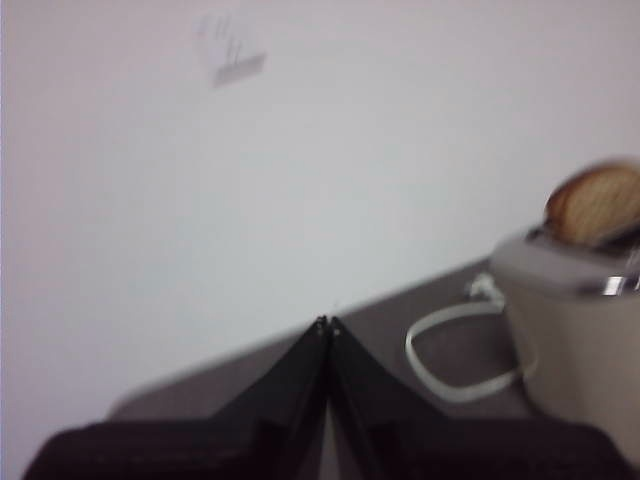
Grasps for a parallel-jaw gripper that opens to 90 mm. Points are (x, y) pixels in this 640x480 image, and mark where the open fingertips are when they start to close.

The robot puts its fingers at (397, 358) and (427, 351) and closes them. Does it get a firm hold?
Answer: Yes

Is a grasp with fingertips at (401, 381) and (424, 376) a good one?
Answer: No

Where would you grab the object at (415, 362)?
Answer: [[401, 351], [421, 348]]

